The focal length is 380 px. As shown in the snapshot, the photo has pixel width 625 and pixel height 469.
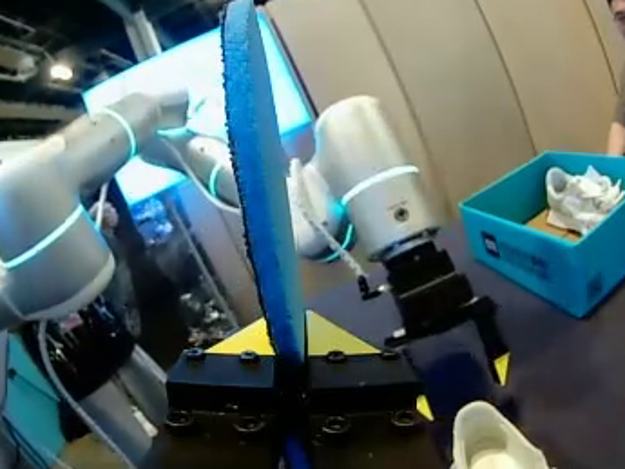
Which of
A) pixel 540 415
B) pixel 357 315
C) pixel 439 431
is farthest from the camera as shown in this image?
pixel 357 315

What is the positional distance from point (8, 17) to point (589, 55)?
6109 millimetres

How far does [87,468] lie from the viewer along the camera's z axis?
65.36 inches

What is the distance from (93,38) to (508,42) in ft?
18.16

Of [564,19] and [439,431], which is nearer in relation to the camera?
[439,431]

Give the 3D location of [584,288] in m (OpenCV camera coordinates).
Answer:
(0.420, 0.102, 0.481)

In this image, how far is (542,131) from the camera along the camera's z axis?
2313 mm

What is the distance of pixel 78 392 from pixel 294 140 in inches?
60.95

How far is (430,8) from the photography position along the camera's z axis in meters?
2.06

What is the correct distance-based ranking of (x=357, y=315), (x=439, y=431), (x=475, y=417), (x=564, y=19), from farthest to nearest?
(x=564, y=19) > (x=357, y=315) > (x=439, y=431) > (x=475, y=417)

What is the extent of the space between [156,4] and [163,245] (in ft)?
14.23

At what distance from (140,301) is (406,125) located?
6.584 feet

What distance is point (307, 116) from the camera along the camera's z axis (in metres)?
1.89

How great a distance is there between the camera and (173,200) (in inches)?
85.68

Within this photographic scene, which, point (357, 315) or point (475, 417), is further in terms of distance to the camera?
point (357, 315)

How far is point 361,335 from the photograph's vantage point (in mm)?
788

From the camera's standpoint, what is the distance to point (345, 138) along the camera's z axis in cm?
42.0

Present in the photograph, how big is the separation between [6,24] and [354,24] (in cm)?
454.3

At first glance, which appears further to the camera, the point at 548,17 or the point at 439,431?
the point at 548,17

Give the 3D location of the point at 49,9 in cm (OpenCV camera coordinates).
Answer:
(-348.7, -281.9, 348.2)

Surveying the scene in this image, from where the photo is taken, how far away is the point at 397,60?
2.14m

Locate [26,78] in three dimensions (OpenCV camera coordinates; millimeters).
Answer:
(-4408, -2208, 4269)

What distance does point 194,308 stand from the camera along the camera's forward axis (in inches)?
90.51
